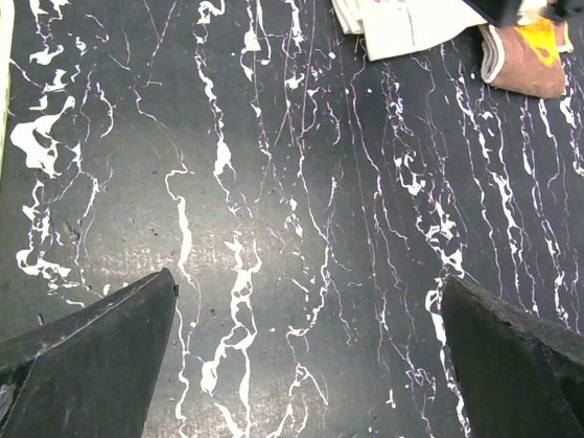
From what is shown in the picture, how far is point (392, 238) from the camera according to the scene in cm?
41.1

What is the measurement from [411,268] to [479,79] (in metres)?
0.250

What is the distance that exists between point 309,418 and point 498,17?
0.326 m

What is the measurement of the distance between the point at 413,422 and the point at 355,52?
0.344m

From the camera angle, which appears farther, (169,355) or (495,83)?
(495,83)

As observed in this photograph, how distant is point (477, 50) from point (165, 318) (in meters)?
0.509

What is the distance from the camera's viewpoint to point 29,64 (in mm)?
307

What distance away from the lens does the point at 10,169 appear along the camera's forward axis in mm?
290

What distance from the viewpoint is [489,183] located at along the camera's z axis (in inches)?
19.04

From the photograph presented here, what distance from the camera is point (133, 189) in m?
0.321

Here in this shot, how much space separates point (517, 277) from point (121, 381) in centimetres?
46.2

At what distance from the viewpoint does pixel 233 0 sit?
0.387m

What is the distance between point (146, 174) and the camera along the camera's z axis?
1.072ft

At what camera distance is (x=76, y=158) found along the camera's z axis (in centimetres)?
30.8

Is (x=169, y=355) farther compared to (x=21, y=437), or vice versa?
(x=169, y=355)

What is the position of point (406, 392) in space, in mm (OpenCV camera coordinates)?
(100, 151, 385)

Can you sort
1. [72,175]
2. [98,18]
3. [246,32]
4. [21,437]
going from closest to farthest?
1. [21,437]
2. [72,175]
3. [98,18]
4. [246,32]

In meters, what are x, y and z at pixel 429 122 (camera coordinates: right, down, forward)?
(0.143, -0.099, 0.461)

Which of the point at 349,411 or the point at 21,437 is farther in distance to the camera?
the point at 349,411

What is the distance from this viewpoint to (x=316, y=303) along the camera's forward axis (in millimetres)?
364

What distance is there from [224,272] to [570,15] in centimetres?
31.1

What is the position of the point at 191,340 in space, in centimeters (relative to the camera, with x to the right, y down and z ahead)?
(-7.0, 8.5, 31.7)

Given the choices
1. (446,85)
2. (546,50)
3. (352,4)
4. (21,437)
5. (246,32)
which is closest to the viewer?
(21,437)
